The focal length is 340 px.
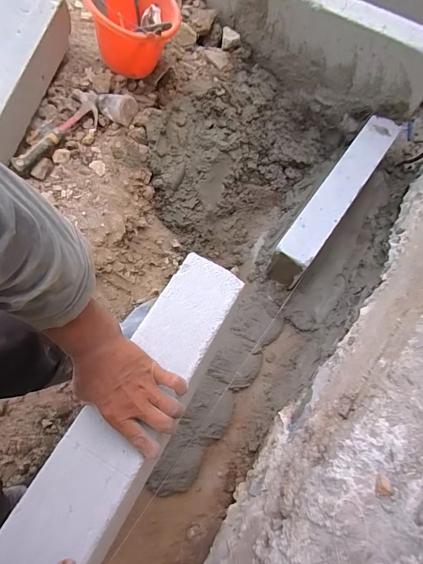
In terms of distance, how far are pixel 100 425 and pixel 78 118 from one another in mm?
800

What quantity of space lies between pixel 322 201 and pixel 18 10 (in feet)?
2.848

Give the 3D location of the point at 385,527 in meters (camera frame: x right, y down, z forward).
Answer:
(0.240, 0.340, 0.469)

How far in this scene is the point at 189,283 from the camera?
1.635 feet

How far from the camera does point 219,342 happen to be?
980 mm

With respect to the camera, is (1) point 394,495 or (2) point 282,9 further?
(2) point 282,9

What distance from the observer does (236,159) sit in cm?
104.8

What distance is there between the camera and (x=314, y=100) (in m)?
1.091

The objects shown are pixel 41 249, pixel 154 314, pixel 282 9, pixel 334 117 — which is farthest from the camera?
pixel 334 117

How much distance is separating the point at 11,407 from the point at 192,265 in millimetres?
674

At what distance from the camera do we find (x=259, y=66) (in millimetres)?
1100

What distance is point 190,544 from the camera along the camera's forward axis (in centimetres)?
81.9

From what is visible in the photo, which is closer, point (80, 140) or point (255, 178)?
point (80, 140)

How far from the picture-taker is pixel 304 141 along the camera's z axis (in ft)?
3.726

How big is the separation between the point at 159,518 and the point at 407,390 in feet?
2.281

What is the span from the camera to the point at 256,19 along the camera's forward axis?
1.003 meters

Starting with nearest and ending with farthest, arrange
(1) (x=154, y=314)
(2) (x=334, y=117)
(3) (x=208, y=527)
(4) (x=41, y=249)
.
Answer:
(4) (x=41, y=249)
(1) (x=154, y=314)
(3) (x=208, y=527)
(2) (x=334, y=117)

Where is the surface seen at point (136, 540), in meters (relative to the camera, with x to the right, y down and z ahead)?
(-0.190, 0.651, 0.854)

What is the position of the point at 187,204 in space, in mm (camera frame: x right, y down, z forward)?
(-71, -231, 1006)

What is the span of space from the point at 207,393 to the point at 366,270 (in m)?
0.588

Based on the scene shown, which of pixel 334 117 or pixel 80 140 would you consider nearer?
pixel 80 140

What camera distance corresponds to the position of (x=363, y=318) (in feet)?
2.488

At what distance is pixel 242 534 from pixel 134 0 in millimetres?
1266
